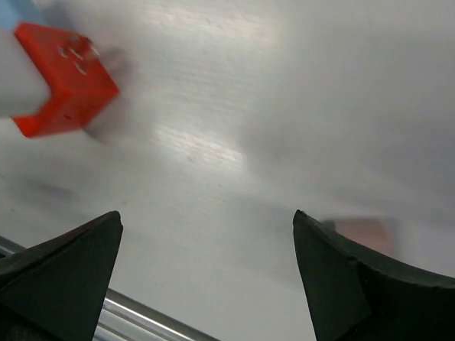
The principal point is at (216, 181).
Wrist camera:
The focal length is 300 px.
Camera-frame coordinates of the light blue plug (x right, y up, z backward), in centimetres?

(-15.4, 12.2, -21.6)

